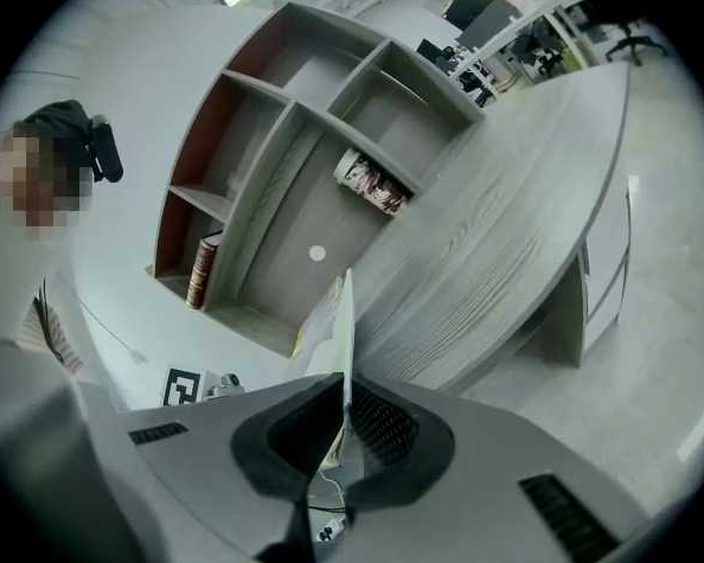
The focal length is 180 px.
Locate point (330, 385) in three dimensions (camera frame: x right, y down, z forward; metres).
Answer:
(-0.013, 0.059, 0.093)

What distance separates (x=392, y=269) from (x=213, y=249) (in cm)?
41.1

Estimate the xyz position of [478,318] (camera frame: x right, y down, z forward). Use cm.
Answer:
(10.3, 3.0, 12.7)

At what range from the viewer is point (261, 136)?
37.7 cm

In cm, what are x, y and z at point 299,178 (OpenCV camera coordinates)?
(-14.3, -28.1, 44.1)

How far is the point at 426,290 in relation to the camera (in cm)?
20.2

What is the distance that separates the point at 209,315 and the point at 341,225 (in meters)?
0.491

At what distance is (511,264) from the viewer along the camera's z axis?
0.393ft

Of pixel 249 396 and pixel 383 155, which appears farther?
pixel 383 155

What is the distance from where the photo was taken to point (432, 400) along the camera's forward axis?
7.2 centimetres

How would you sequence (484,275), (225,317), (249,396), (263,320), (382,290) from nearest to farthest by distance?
(249,396) < (484,275) < (382,290) < (225,317) < (263,320)

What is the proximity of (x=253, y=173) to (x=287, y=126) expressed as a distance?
0.127m

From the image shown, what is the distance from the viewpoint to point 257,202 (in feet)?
1.408

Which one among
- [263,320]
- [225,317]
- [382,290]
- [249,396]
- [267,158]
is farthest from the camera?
[263,320]

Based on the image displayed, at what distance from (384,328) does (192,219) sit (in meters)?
0.646

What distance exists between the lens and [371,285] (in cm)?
34.6

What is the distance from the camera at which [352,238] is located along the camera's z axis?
20.70 inches

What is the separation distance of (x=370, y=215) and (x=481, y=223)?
361 mm

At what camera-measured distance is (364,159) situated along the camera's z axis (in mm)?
370

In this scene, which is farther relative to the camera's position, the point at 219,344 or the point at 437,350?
the point at 219,344

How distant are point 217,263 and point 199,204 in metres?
0.153

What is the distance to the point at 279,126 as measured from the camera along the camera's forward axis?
27.8 cm

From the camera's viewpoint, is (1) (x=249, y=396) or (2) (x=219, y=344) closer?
(1) (x=249, y=396)
